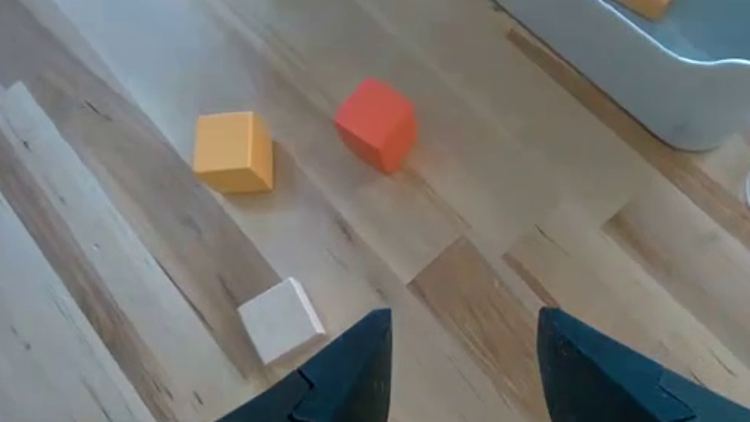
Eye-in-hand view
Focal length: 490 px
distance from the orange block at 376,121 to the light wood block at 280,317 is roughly 10.2 cm
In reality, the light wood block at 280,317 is 3.1 cm wide.
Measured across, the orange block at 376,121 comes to 3.9 cm.
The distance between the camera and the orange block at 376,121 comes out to 23.0 cm.
